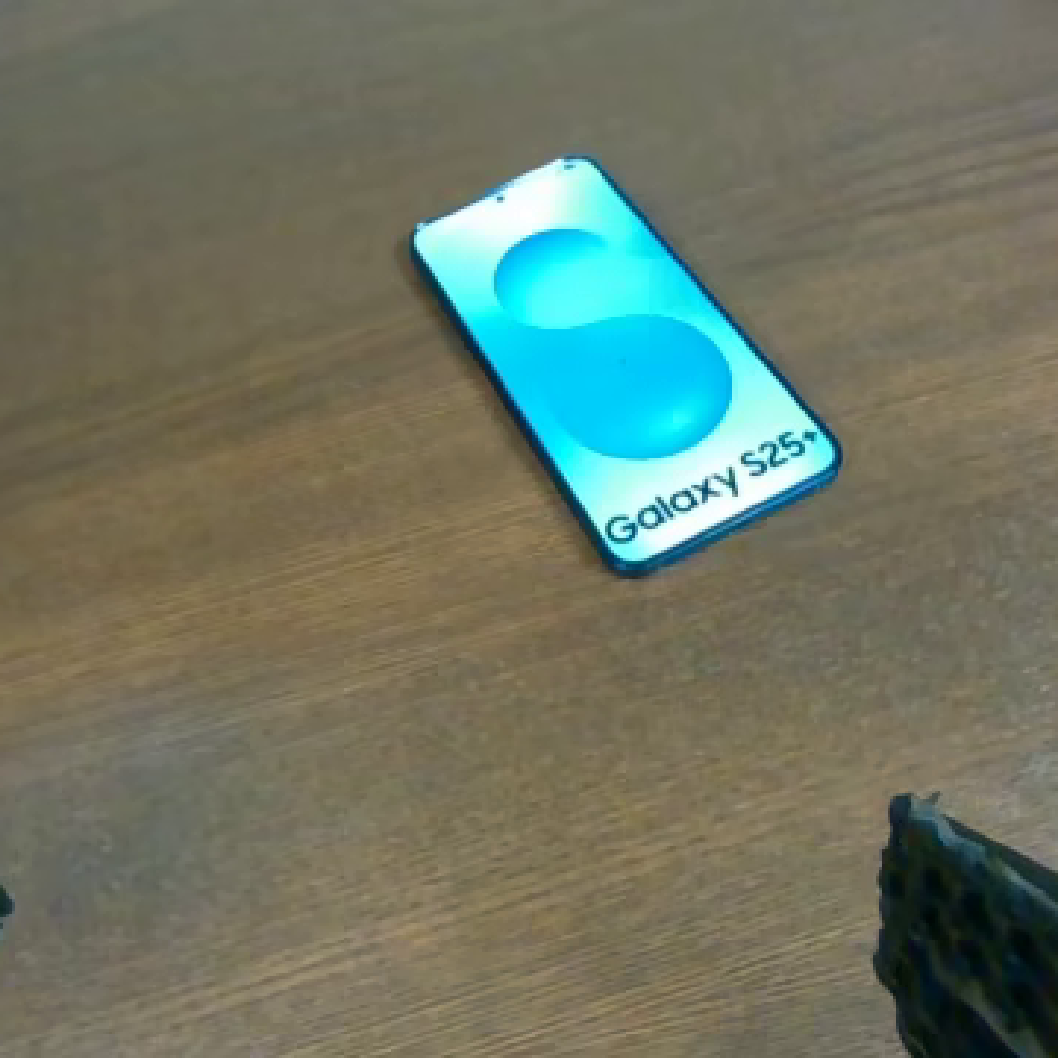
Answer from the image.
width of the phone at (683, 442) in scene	7 cm
